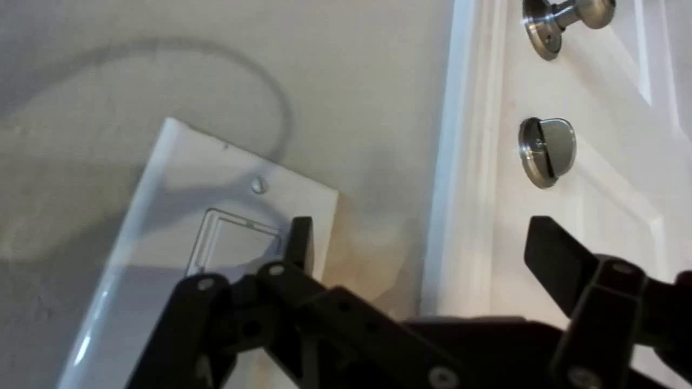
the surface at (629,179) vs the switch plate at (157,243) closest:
switch plate at (157,243)
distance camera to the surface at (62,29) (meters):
0.131
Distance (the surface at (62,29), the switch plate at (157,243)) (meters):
0.077
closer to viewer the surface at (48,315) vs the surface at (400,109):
surface at (48,315)
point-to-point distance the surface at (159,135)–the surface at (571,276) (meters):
0.150
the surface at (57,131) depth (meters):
0.125
